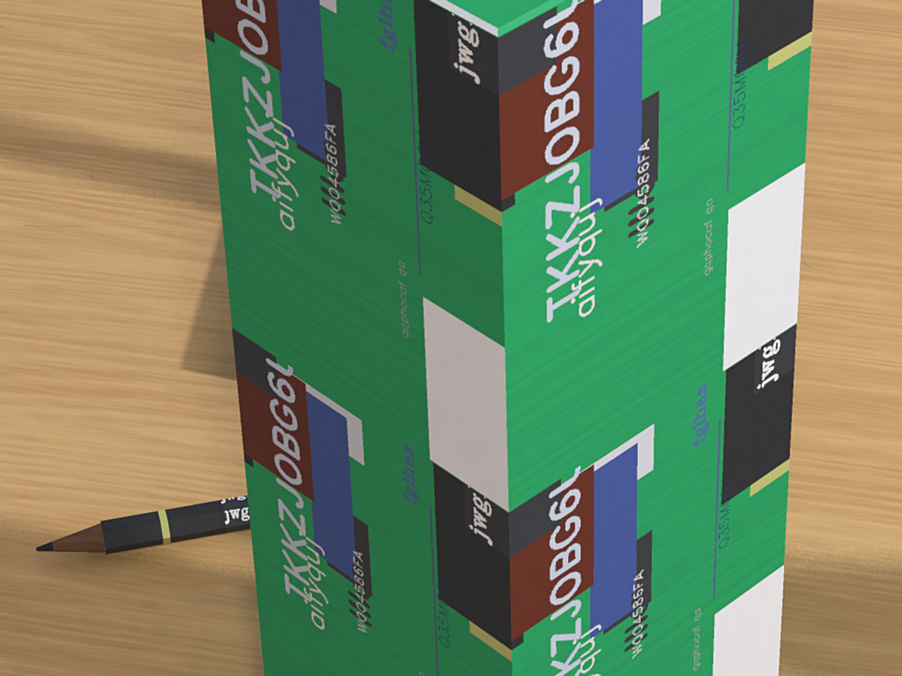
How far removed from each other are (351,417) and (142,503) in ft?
0.60

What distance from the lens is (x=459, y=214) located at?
0.49 m

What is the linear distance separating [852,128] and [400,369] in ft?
1.09

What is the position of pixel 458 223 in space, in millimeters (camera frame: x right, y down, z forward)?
(1, -18, 489)

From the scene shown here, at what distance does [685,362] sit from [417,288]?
5.6 cm

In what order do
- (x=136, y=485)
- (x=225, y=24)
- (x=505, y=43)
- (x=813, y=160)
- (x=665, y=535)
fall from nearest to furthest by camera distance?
(x=505, y=43), (x=225, y=24), (x=665, y=535), (x=136, y=485), (x=813, y=160)

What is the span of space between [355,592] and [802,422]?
0.19 meters

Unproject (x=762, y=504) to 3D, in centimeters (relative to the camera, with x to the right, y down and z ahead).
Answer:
(5.9, 3.2, 57.6)

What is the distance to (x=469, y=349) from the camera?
503 millimetres

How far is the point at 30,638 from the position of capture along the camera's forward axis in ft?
2.23

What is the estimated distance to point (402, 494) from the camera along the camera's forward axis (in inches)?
21.30

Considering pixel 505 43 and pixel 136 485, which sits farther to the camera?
pixel 136 485

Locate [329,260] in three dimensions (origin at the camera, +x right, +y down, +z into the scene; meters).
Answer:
(-0.021, -0.013, 0.524)

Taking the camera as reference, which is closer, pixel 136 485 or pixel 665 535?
pixel 665 535

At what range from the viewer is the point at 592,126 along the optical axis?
485 millimetres

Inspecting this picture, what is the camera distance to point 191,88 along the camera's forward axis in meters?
0.85

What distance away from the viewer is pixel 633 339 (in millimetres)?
520

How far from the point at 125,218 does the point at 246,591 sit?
0.494 feet

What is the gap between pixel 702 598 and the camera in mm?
576

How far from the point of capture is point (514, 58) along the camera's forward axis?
1.520 ft

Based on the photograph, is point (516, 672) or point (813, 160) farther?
point (813, 160)

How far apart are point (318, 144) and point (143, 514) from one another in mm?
210

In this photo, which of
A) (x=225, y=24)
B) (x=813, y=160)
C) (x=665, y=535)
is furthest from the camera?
(x=813, y=160)
